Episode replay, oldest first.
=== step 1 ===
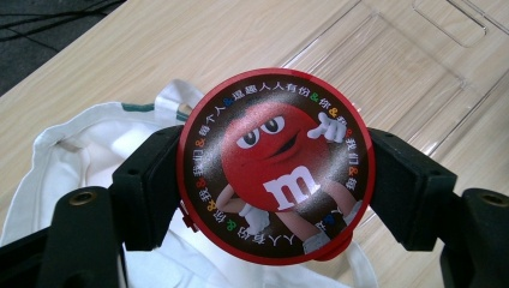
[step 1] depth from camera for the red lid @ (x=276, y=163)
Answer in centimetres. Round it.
8 cm
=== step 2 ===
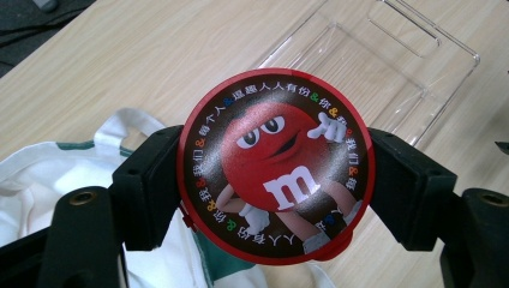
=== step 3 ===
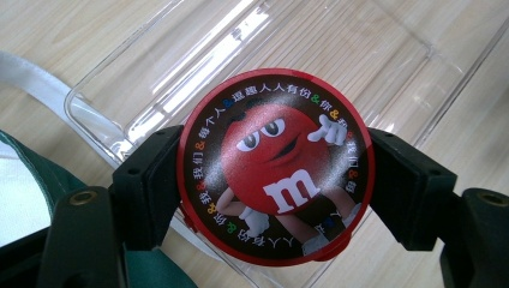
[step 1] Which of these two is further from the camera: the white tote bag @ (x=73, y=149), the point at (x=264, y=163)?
the white tote bag @ (x=73, y=149)
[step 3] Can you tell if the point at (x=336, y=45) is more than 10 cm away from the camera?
yes
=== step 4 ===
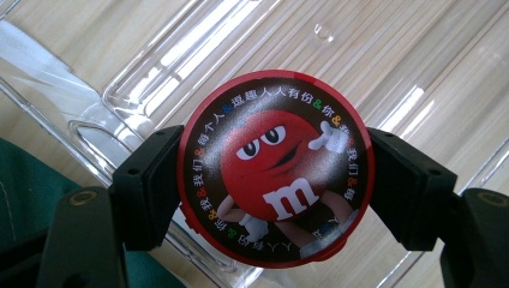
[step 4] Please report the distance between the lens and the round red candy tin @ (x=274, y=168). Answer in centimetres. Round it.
8 cm
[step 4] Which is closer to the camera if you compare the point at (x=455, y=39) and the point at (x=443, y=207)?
the point at (x=443, y=207)
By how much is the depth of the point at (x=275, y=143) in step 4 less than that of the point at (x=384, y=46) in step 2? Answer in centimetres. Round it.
27 cm
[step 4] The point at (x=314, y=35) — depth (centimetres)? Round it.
17 cm
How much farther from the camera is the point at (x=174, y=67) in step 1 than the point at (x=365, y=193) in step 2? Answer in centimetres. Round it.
27 cm
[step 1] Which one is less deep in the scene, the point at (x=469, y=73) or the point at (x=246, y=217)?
the point at (x=246, y=217)
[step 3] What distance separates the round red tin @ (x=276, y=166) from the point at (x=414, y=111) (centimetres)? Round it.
22 cm
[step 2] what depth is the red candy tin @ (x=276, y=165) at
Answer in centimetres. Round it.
8 cm
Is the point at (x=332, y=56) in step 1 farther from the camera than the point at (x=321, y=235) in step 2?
yes
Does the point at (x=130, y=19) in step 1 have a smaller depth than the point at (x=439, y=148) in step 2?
no
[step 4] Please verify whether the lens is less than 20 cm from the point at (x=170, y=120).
yes
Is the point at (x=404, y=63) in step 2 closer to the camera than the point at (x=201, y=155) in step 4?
no
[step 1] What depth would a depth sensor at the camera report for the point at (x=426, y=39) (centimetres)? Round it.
35 cm
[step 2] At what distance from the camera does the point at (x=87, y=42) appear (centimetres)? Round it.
35 cm
